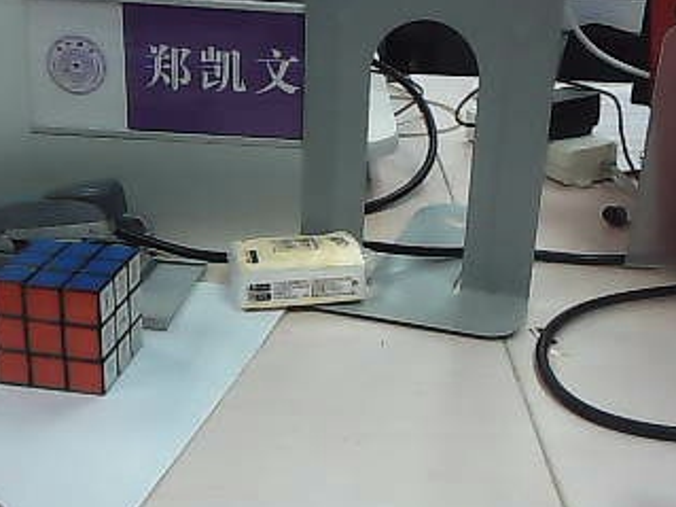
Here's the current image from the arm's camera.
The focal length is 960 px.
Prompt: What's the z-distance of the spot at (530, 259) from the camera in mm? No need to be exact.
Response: Approx. 591 mm

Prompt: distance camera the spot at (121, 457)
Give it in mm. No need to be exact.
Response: Approx. 432 mm

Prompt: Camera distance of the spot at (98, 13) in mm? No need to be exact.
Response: Approx. 589 mm

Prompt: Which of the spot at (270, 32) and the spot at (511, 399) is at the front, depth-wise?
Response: The spot at (511, 399)

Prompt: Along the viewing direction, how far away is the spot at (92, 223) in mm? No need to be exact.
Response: Approx. 590 mm

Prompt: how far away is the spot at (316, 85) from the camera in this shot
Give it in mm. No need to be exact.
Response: Approx. 593 mm

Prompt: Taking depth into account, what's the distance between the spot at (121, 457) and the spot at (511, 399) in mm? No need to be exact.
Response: Approx. 195 mm

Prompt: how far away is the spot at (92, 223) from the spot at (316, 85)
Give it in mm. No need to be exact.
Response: Approx. 161 mm

